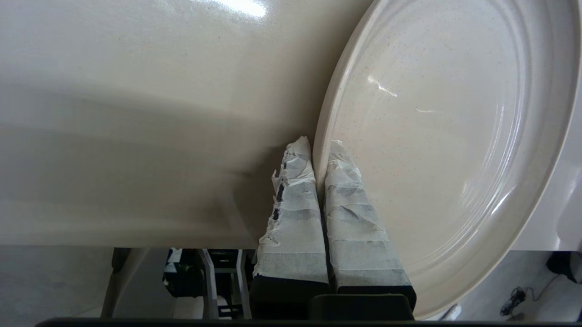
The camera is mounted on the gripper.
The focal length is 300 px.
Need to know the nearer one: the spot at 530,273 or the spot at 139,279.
The spot at 139,279

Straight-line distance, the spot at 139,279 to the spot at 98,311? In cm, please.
35.9 cm

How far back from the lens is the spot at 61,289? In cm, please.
97.4 cm

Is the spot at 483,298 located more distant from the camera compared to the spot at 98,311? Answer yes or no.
Yes

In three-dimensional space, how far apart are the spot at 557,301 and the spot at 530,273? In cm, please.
45.5 cm

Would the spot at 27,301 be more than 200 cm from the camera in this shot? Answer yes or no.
No

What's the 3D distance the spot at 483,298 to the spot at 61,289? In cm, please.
272.1 cm

